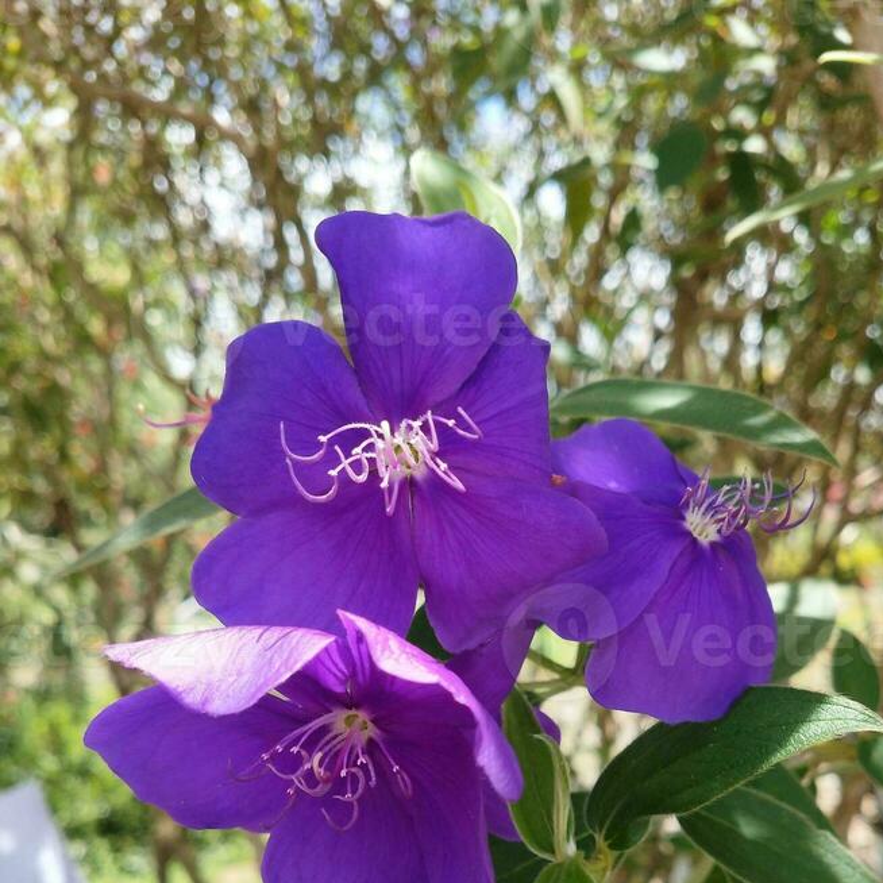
the purple flower cluster @ 448,536 depth estimate: 13.1 inches
the small green leaflet @ 691,412 camera depth: 15.4 inches
camera depth of the purple flower @ 322,766: 13.2 inches
the purple flower petal @ 312,567 camera depth: 12.9 inches
